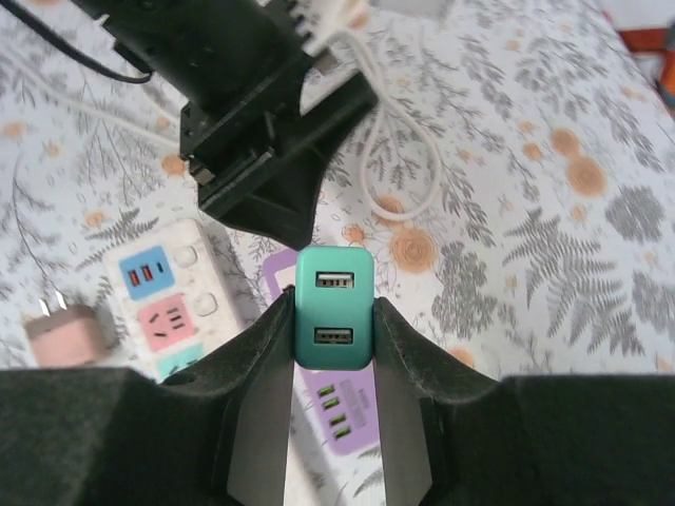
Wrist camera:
Query: After turning this image 90 degrees to the right, is the white power strip at <176, 306> in the bottom or top half?
Result: top
Query: If a strip of tape covers one side edge of the picture far enough to hide the white power strip at <176, 306> but not the purple plastic power strip at <350, 426>, which edge is it on: left or right?
Result: left
